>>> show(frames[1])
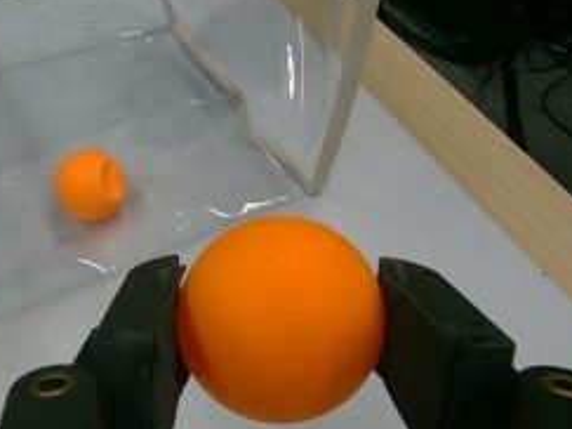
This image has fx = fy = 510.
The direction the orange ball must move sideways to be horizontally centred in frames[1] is right.
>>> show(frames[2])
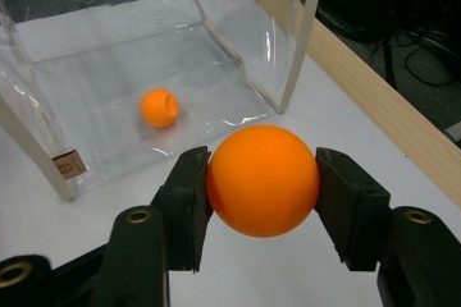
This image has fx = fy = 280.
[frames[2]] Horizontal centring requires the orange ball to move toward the right.
